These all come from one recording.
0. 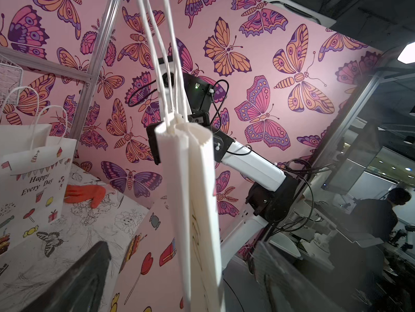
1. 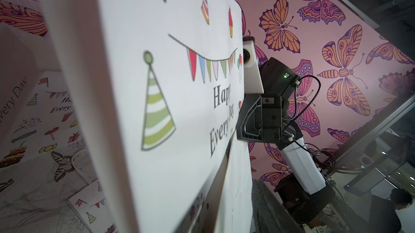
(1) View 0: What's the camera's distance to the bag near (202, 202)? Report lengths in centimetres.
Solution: 6.3 cm
